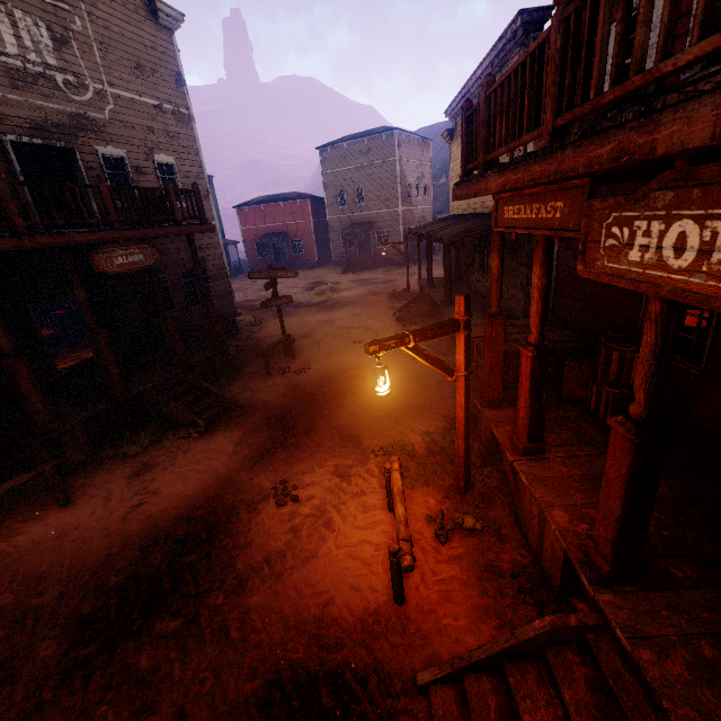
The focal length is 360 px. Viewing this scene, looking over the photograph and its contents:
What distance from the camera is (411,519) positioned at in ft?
18.7

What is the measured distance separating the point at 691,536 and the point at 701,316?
3.34 meters

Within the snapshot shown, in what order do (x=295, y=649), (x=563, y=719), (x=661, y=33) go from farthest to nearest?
(x=295, y=649) > (x=563, y=719) > (x=661, y=33)

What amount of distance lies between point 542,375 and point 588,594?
2.49m

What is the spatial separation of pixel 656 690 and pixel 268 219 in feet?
133

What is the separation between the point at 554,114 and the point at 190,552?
705 cm

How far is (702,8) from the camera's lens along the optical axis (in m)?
1.71

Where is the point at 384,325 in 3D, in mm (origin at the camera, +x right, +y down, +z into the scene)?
(1088, -1593, 16188)

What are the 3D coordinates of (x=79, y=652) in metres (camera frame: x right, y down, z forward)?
(-3.37, 3.50, 4.32)

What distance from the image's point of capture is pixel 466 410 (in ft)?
17.9

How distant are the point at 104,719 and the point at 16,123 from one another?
1260 cm

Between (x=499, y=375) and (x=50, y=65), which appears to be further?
(x=50, y=65)

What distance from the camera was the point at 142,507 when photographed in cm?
661

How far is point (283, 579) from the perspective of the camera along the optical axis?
16.3 feet

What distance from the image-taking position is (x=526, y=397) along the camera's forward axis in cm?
501

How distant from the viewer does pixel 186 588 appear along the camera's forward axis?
4980mm

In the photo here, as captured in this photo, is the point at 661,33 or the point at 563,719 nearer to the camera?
the point at 661,33

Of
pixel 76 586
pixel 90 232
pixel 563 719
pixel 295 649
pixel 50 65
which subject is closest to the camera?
pixel 563 719

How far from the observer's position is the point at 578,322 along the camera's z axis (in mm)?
8484

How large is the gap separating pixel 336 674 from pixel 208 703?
133 cm

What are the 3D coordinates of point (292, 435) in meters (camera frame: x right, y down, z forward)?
(-1.59, 1.75, 8.41)

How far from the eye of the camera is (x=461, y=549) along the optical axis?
5121 millimetres

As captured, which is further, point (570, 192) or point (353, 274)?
point (353, 274)
